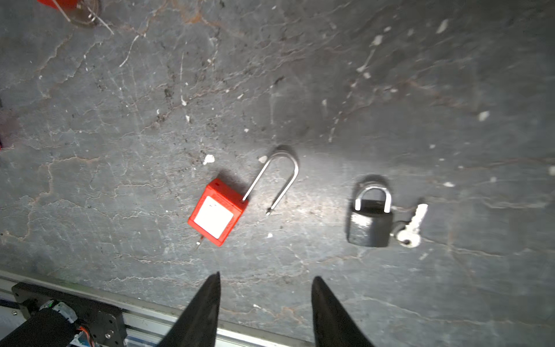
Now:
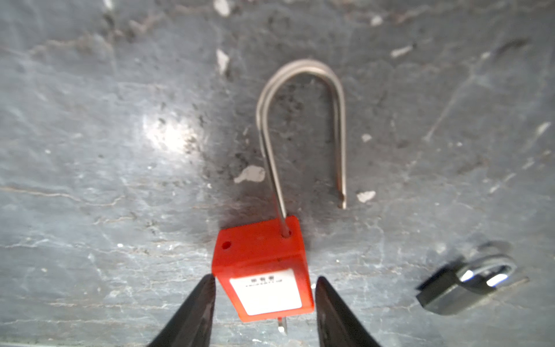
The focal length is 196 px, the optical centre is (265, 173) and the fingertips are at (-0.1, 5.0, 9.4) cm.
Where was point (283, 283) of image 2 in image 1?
[223, 218]
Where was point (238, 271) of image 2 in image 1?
[215, 195]
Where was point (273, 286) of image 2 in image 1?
[218, 215]
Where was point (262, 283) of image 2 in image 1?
[216, 209]
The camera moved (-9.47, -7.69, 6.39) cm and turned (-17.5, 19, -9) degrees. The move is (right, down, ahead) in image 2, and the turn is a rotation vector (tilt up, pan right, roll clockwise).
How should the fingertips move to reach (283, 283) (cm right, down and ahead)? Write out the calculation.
In image 1: (223, 218)
Lens distortion: small
Without the rotation = (223, 218) rotated by (17.5, -19, 9) degrees = (145, 145)
Shift in x = 145 - 283 = -138 px
Pixels from centre = 145 - 265 = -120 px
Depth = (focal length * move right - pixels from centre * move ahead) / shift = (196 * (-9.47) - (-120) * 6.39) / (-138) = (-1856.12 - (-766.8)) / (-138) = -1089.32 / (-138) = 7.9 cm
Right of the camera ~ 0.7 cm
Down from the camera ~ 4.2 cm
From the fingertips = (right, down, depth) - fingertips = (0.7, 4.2, 7.9) - (-0.1, 5.0, 9.4) = (0.8, -0.8, -1.5) cm
Between the fingers? maybe
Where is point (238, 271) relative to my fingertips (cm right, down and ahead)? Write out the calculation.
In image 1: (215, 195)
Lens distortion: small
Without the rotation = (215, 195) rotated by (17.5, -19, 9) degrees = (136, 117)
Shift in y = 117 - 271 = -154 px
Pixels from centre = 117 - 173 = -56 px
Depth = (focal length * move down - pixels from centre * move ahead) / shift = (196 * (-7.69) - (-56) * 6.39) / (-154) = (-1507.24 - (-357.84)) / (-154) = -1149.4 / (-154) = 7.5 cm
Right of the camera ~ -1.0 cm
Down from the camera ~ 3.5 cm
From the fingertips = (right, down, depth) - fingertips = (-1.0, 3.5, 7.5) - (-0.1, 5.0, 9.4) = (-0.9, -1.5, -1.9) cm
Between the fingers? no
